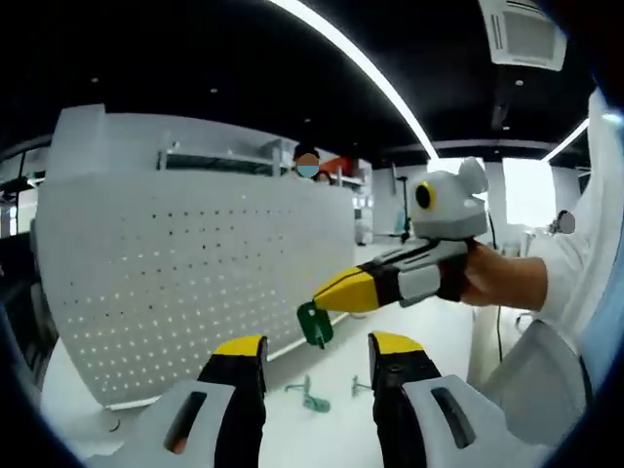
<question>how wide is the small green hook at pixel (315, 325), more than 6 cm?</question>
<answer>No</answer>
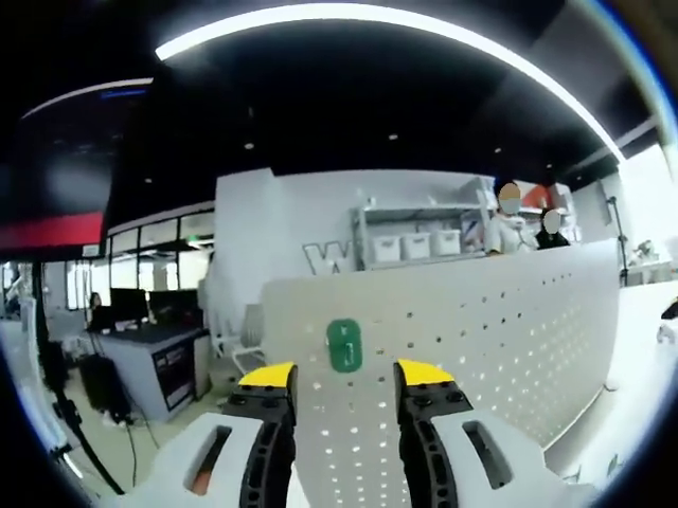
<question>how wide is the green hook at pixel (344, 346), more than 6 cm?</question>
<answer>No</answer>
